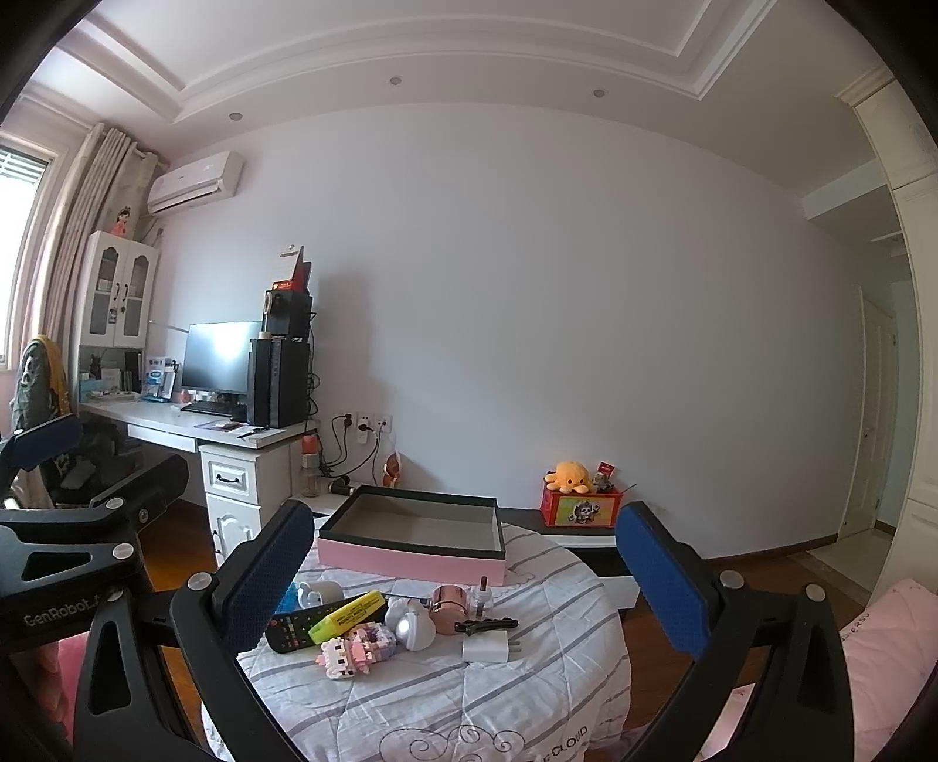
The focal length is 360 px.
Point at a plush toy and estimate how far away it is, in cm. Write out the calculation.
Pixel: (571, 477)
Edges: (544, 477), (589, 477)
Size in the image = 589 - 544 = 45 px
True size ≈ 19.2 cm
Depth = focal length × true size / size in the image = 360 × 19.2 / 45 = 153.6 cm
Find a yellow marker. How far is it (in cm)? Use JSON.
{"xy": [337, 623], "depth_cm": 31.9}
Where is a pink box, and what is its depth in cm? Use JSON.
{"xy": [428, 530], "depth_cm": 64.8}
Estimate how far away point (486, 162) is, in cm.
157.2
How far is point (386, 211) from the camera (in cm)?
160.5
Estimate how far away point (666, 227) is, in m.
1.54
